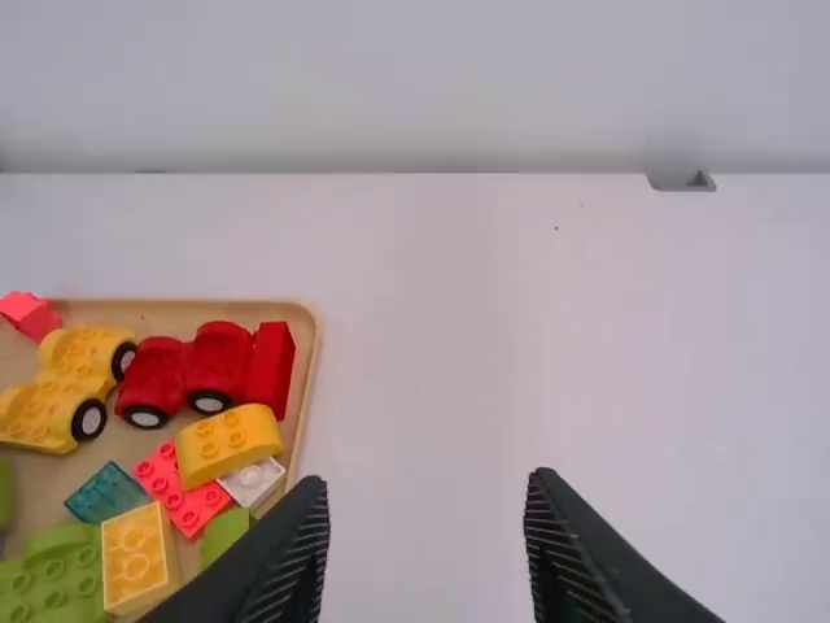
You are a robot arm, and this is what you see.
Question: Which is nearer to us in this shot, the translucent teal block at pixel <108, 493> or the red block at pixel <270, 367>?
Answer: The translucent teal block

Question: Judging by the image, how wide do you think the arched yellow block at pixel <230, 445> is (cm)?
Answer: Around 3.5 cm

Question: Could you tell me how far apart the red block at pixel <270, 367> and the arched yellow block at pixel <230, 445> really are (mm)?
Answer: Around 61 mm

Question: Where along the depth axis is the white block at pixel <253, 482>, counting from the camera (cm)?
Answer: Around 30.9 cm

